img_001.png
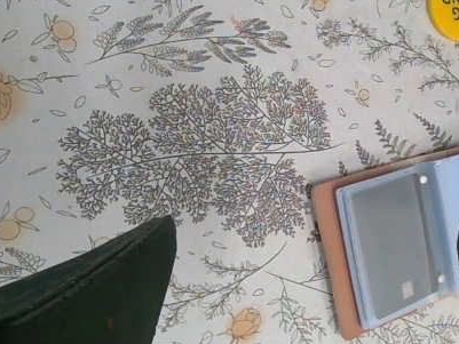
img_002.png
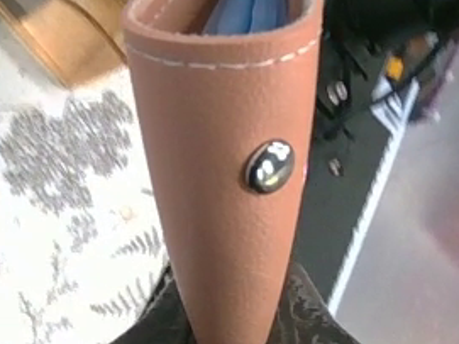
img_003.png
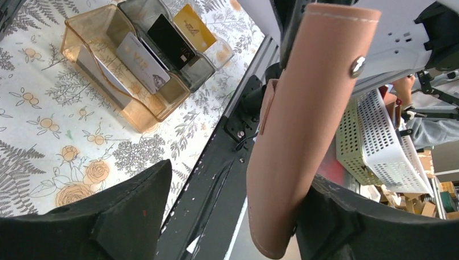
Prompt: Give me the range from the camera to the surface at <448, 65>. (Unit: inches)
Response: The surface at <448, 65> sits about 14.3 inches away.

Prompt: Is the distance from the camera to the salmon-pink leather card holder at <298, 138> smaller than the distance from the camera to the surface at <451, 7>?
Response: yes

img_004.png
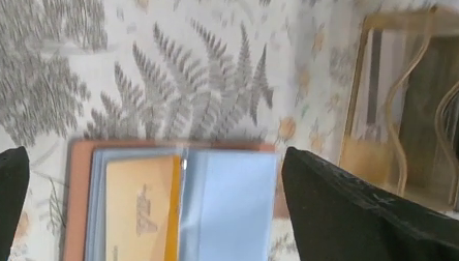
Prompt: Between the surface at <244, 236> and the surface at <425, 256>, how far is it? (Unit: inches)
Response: ~10.2 inches

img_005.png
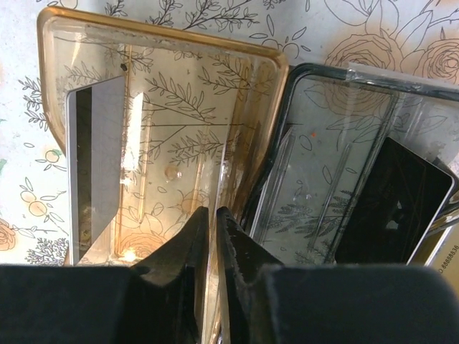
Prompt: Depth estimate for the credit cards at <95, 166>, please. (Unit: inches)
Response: The credit cards at <95, 166> sits about 5.7 inches away.

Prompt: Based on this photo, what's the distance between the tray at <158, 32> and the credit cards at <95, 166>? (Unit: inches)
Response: Estimated: 3.1 inches.

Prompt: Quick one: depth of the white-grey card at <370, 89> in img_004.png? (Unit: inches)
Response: Around 16.6 inches.

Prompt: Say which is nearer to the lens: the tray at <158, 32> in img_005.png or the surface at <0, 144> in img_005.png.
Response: Closer: the tray at <158, 32> in img_005.png

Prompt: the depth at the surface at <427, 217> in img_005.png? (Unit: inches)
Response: Its depth is about 5.3 inches.

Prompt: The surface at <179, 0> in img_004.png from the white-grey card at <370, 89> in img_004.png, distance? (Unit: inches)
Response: The distance is about 8.3 inches.

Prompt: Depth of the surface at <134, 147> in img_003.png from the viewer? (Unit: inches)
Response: Its depth is about 14.2 inches.

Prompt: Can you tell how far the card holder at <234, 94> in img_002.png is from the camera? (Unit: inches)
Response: Depth: 3.1 inches.

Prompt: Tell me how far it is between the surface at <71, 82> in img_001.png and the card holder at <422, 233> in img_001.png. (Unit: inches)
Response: Looks like 9.0 inches.

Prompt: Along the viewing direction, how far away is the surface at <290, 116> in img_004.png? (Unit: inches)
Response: I'd estimate 14.6 inches.

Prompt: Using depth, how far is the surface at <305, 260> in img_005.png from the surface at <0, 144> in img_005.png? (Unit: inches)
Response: I'd say 8.2 inches.

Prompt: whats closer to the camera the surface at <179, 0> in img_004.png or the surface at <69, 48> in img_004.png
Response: Looks like the surface at <69, 48> in img_004.png.

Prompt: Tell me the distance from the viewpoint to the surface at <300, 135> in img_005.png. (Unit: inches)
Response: Roughly 6.9 inches from the viewpoint.

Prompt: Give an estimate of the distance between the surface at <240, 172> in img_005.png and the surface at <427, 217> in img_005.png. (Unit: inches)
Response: I'd say 3.7 inches.

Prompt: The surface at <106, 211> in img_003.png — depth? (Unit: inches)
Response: About 2.9 inches.

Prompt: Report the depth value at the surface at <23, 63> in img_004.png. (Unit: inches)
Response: Its depth is about 9.4 inches.

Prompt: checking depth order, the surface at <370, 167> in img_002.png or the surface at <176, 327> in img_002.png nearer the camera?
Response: The closer one is the surface at <176, 327> in img_002.png.

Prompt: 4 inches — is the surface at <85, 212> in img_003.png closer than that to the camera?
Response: yes

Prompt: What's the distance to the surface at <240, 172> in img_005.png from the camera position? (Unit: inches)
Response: I'd estimate 7.3 inches.

